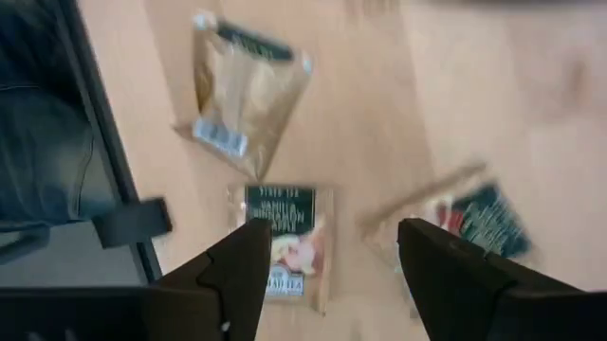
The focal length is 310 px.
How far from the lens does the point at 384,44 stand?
0.544ft

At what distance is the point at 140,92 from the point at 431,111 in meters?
0.179

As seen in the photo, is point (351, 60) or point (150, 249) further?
point (150, 249)

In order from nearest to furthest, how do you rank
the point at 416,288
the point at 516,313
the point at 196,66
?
the point at 516,313 → the point at 416,288 → the point at 196,66

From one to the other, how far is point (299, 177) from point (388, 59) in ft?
0.277

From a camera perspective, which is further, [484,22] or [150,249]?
[150,249]

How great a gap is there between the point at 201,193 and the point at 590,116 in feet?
0.730

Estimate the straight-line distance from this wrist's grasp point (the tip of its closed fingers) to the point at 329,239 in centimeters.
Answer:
8.2

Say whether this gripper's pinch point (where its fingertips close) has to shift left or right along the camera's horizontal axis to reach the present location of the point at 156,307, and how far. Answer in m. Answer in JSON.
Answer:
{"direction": "left", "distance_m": 0.029}

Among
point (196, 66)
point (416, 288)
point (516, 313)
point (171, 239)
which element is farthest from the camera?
point (171, 239)

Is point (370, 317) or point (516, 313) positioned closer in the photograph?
point (516, 313)

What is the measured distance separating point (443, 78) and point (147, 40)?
0.585 feet

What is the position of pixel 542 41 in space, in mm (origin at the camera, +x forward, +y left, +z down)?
(152, -119, -66)

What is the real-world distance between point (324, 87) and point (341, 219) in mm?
79

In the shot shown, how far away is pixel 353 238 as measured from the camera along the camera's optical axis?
0.187m

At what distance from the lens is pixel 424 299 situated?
0.274 feet

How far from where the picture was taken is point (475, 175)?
0.551ft

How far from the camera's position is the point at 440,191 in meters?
0.173

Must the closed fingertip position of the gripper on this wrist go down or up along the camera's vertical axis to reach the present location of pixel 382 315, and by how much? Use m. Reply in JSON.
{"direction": "down", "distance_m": 0.073}

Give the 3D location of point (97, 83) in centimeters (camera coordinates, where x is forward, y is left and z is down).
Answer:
(20.1, 13.8, -5.8)

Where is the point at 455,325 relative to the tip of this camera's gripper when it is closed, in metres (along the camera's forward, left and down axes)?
(-0.039, -0.024, 0.017)

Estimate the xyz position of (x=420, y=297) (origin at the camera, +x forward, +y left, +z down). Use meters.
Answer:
(0.086, -0.033, 0.036)

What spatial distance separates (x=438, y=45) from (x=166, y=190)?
0.188 metres

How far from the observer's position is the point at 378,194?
0.180 metres

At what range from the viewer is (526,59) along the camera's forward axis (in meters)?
0.154

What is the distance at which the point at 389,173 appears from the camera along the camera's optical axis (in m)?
0.177

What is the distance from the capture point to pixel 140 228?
20.7cm
